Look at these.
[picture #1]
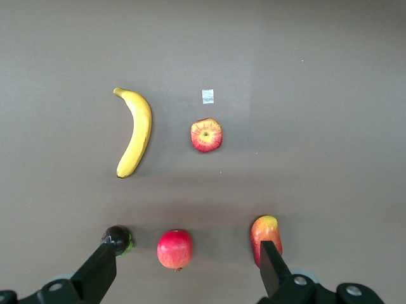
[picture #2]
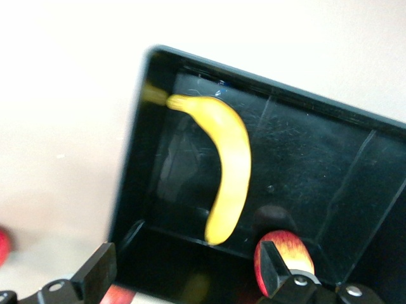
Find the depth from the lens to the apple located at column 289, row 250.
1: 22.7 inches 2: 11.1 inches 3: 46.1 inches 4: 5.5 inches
2

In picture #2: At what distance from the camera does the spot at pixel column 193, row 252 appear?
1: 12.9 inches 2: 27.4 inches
1

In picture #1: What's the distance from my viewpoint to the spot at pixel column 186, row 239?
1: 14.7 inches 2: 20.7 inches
2

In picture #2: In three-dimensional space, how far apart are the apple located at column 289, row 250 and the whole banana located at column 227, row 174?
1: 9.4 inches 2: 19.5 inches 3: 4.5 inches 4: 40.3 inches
3

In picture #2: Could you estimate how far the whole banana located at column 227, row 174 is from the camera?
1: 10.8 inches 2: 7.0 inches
1

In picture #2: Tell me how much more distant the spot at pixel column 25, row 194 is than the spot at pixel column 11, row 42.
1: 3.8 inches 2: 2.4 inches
2

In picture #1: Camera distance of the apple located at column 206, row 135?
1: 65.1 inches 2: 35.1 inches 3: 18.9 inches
3

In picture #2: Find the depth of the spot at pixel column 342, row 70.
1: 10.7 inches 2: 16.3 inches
1

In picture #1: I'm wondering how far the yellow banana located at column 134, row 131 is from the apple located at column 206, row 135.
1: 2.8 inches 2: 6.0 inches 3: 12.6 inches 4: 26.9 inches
2

